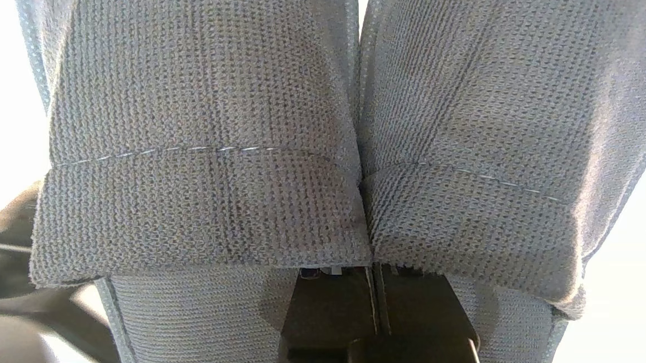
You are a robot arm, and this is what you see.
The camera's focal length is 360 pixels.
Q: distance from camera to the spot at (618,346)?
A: ~51.7 cm
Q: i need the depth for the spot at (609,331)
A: ~50.9 cm
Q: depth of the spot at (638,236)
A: ~45.4 cm
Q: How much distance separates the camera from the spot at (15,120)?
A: ~46.2 cm
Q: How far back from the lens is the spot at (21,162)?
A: ~48.3 cm
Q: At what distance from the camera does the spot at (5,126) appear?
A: ~46.6 cm
